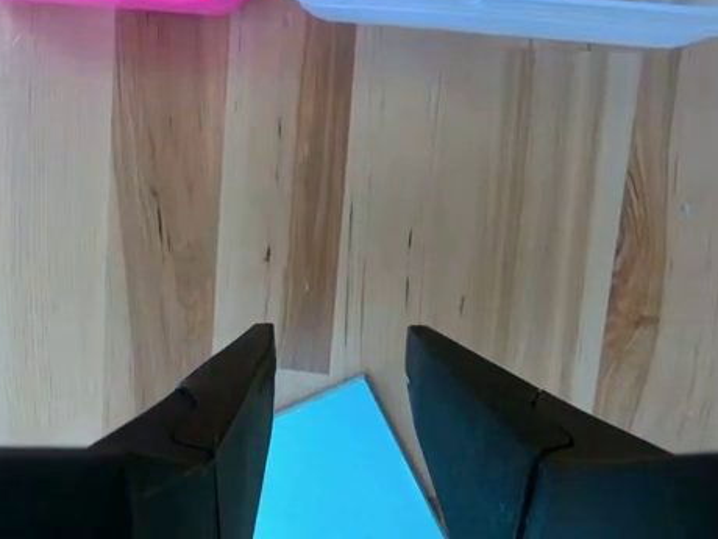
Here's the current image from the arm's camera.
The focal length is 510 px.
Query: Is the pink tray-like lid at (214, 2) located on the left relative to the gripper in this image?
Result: yes
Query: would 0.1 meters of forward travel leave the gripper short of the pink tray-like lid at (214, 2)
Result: no
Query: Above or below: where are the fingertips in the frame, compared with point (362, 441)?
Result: above
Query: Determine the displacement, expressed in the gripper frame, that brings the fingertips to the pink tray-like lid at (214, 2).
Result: left by 0.038 meters, then up by 0.078 meters, then forward by 0.079 meters
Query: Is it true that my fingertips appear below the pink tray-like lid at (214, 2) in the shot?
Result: yes
